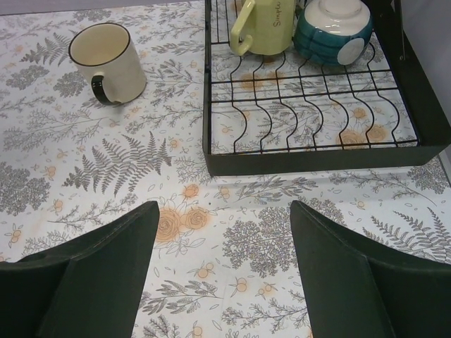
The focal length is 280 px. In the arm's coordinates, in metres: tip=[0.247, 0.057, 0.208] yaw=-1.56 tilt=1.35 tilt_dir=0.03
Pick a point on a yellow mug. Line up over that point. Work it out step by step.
Yellow mug: at (263, 24)
Where the gripper would land: (236, 266)
Error right in the picture ≈ 0.045 m
Error up in the picture ≈ 0.321 m
Picture right, in the arm's axes = (cos(yaw), sin(yaw)) = (cos(-1.56), sin(-1.56)) = (0.011, -1.000)
Picture up, in the arm's axes = (-sin(yaw), cos(yaw)) = (1.000, 0.011)
Move = error right · picture right + error up · picture up = 0.045 · (0.011, -1.000) + 0.321 · (1.000, 0.011) = (0.321, -0.041) m
Goal = tip + move = (0.247, 0.057) + (0.321, -0.041) = (0.568, 0.016) m
Length of the move = √(0.321² + (-0.041)²) = 0.324 m
Lined up to begin with (within 0.02 m)? 0.324 ≥ 0.02, so no
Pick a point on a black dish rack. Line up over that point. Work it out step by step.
Black dish rack: at (271, 154)
Where the gripper would land: (236, 266)
Error right in the picture ≈ 0.042 m
Error up in the picture ≈ 0.108 m
Picture right, in the arm's axes = (cos(yaw), sin(yaw)) = (cos(-1.56), sin(-1.56)) = (0.011, -1.000)
Picture up, in the arm's axes = (-sin(yaw), cos(yaw)) = (1.000, 0.011)
Move = error right · picture right + error up · picture up = 0.042 · (0.011, -1.000) + 0.108 · (1.000, 0.011) = (0.108, -0.041) m
Goal = tip + move = (0.247, 0.057) + (0.108, -0.041) = (0.355, 0.016) m
Length of the move = √(0.108² + (-0.041)²) = 0.116 m
Lined up to begin with (within 0.02 m)? 0.116 ≥ 0.02, so no
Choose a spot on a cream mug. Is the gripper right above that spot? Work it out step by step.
Cream mug: at (102, 52)
Where the gripper would land: (236, 266)
Error right in the picture ≈ -0.199 m
Error up in the picture ≈ 0.301 m
Picture right, in the arm's axes = (cos(yaw), sin(yaw)) = (cos(-1.56), sin(-1.56)) = (0.011, -1.000)
Picture up, in the arm's axes = (-sin(yaw), cos(yaw)) = (1.000, 0.011)
Move = error right · picture right + error up · picture up = -0.199 · (0.011, -1.000) + 0.301 · (1.000, 0.011) = (0.299, 0.202) m
Goal = tip + move = (0.247, 0.057) + (0.299, 0.202) = (0.546, 0.259) m
Length of the move = √(0.299² + 0.202²) = 0.361 m
Lined up (within 0.02 m)? 0.361 ≥ 0.02, so no
